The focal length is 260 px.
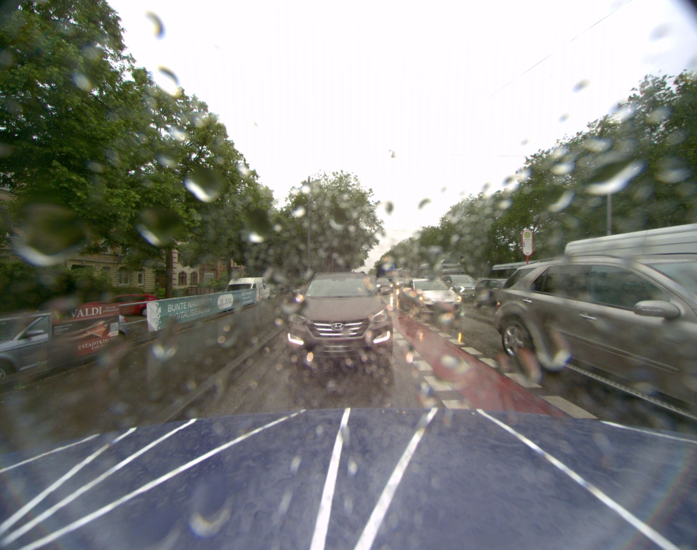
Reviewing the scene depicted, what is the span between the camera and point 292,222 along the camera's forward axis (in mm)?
37032

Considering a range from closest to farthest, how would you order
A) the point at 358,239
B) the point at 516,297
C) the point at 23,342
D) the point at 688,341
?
the point at 688,341
the point at 516,297
the point at 23,342
the point at 358,239

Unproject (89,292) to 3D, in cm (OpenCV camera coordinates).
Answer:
(-1946, 134, 1927)

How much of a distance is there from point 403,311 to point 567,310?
29.9ft

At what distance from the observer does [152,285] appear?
1392 inches

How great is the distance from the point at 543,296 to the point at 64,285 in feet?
85.3

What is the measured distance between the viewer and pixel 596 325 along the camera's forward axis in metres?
2.98

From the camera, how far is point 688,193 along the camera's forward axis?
2646cm

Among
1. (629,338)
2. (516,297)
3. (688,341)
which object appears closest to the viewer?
(688,341)

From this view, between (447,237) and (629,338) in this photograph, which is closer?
(629,338)

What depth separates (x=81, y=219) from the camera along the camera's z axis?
25.7ft

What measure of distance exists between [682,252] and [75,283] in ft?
95.3

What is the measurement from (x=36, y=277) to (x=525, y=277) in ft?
79.4

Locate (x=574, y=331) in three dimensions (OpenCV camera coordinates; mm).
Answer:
(2842, 709, 3232)

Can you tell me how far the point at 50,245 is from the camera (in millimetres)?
23037

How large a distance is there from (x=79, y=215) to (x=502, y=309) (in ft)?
37.8

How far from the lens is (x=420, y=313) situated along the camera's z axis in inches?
376

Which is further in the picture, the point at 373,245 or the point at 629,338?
the point at 373,245

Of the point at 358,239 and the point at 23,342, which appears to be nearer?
the point at 23,342

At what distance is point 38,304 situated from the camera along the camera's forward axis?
626 inches

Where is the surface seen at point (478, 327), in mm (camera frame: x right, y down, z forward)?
(4120, 1672, 8119)

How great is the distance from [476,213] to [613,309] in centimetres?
6199

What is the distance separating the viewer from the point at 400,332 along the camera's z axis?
7.65 m
